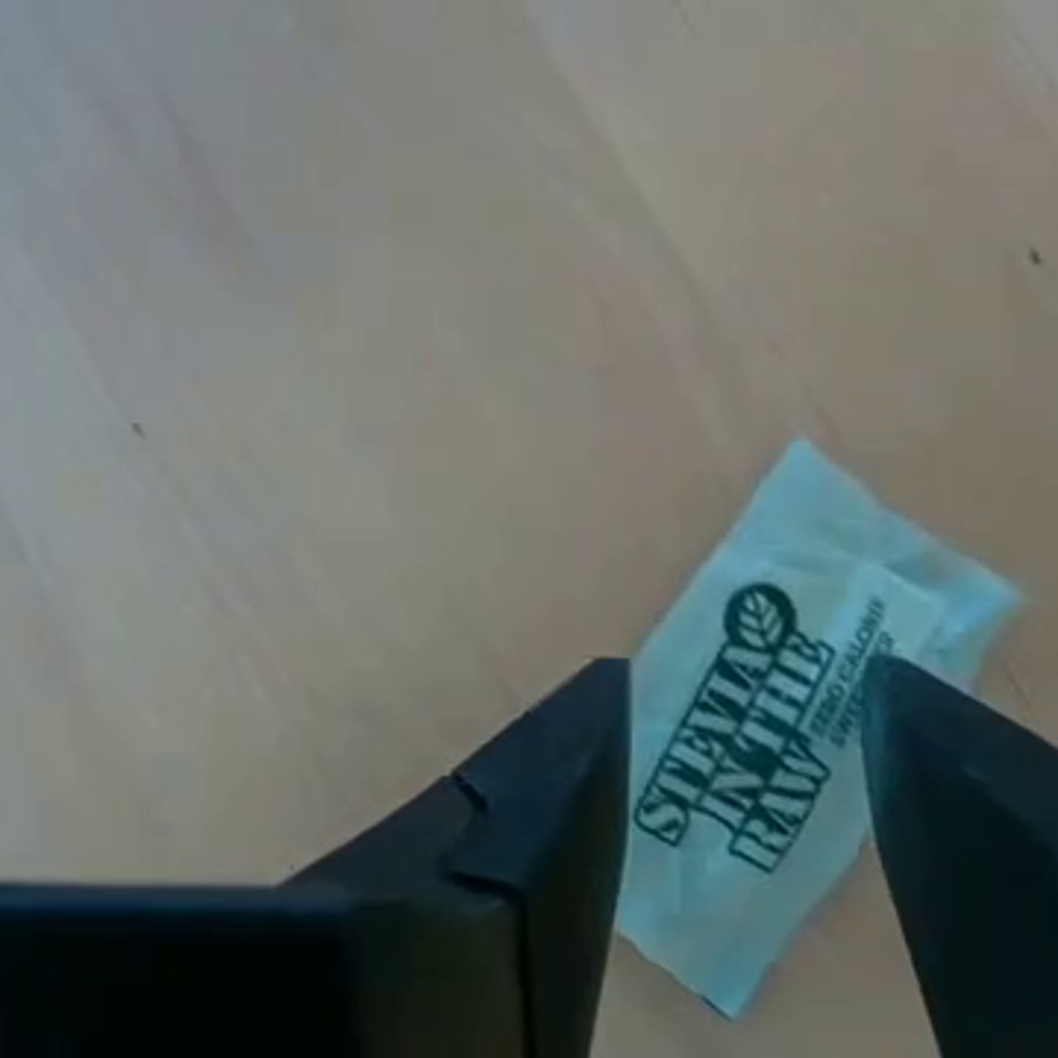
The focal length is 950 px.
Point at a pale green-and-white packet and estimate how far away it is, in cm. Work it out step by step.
Pixel: (800, 706)
Edges: (623, 932), (908, 522)
Span in pixels = sqrt((908 - 623)^2 + (932 - 522)^2) = 499 px
Actual span ≈ 6.2 cm
Depth = focal length * actual span / span in pixels = 950 * 6.2 / 499 = 11.8 cm
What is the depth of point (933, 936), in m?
0.08
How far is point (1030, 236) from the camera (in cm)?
12.2
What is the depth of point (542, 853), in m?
0.06
